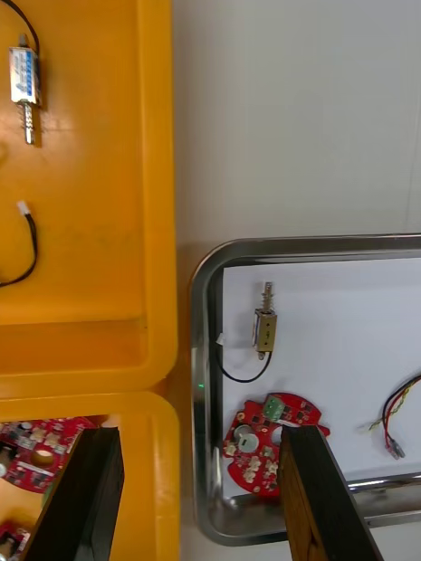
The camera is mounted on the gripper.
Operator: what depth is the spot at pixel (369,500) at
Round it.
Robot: 32 cm
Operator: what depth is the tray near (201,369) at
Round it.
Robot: 26 cm
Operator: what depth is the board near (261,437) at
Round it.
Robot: 30 cm
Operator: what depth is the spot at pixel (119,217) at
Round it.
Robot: 25 cm
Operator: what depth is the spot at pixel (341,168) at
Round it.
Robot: 26 cm
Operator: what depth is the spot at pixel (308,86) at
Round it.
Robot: 25 cm
